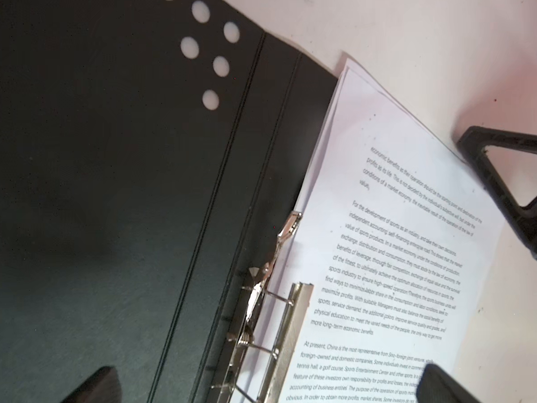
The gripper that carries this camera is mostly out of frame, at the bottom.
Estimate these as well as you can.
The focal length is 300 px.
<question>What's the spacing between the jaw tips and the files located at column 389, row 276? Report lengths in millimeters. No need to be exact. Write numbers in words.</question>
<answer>one hundred forty-nine millimetres</answer>
